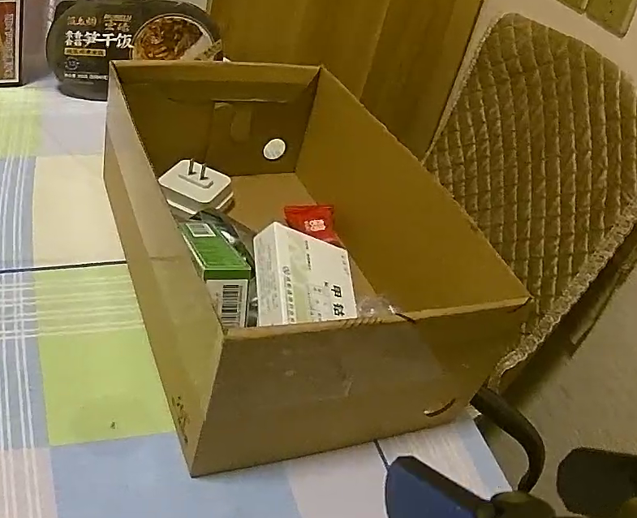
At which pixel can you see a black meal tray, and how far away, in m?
(136, 41), 0.667 m

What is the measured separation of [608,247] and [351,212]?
41.7 centimetres

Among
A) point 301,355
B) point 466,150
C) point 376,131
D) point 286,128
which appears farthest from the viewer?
point 466,150

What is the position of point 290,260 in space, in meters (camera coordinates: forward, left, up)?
(0.398, 0.019, -0.001)

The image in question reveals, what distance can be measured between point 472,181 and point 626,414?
0.45m

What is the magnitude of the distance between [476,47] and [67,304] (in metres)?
0.90

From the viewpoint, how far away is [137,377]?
401 millimetres

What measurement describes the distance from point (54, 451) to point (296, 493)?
0.16 metres

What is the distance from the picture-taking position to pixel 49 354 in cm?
39.3

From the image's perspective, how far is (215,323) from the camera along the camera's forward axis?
0.28 meters

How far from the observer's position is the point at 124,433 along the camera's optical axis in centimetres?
36.3

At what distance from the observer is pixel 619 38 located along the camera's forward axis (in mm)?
787

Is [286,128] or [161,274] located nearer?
[161,274]

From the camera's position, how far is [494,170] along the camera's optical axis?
957mm

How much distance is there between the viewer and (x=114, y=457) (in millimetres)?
346

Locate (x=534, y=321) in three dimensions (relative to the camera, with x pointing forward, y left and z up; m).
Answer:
(0.867, -0.327, -0.086)

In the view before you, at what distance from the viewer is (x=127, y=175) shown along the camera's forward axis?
44.0cm

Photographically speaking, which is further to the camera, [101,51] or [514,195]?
[514,195]
